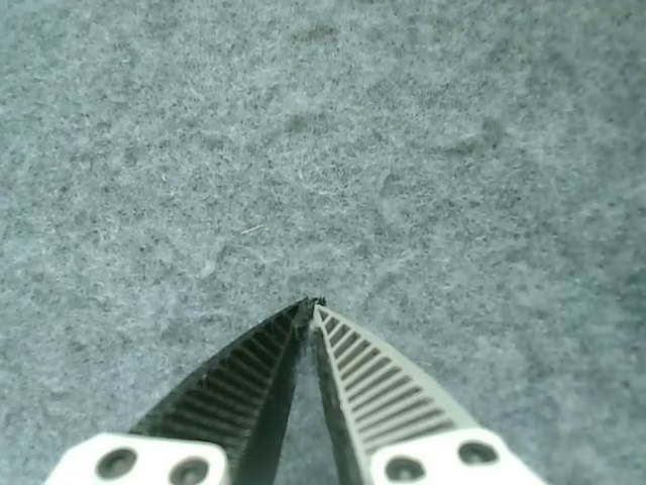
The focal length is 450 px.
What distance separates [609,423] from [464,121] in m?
0.092

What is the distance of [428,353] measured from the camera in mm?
132

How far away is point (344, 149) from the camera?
0.142 meters

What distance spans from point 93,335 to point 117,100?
3.15 inches

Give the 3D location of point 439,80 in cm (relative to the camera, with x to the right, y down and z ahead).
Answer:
(3.6, -4.9, 14.0)

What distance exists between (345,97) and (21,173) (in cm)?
11.7

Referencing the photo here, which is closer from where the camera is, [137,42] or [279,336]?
[279,336]

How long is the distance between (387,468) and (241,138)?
11.0 centimetres

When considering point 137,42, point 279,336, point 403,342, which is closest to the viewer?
point 279,336

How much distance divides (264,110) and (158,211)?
4.8 centimetres

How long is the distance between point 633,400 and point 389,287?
0.232ft

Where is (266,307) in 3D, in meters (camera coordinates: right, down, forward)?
(-0.017, 0.020, 0.141)

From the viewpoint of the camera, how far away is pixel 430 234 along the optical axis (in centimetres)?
13.5

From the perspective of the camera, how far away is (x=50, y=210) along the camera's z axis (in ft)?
0.518

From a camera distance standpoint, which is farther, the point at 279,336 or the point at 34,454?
the point at 34,454

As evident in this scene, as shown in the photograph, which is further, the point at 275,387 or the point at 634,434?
the point at 634,434

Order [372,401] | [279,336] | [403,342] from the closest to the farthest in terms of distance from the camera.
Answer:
[372,401] < [279,336] < [403,342]

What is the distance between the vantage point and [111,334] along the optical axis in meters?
0.149

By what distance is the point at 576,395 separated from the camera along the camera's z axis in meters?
0.124

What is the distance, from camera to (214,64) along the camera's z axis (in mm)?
153

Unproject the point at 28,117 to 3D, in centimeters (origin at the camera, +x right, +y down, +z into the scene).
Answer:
(-10.5, -4.5, 16.3)

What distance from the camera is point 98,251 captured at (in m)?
0.153

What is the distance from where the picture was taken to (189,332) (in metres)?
0.144
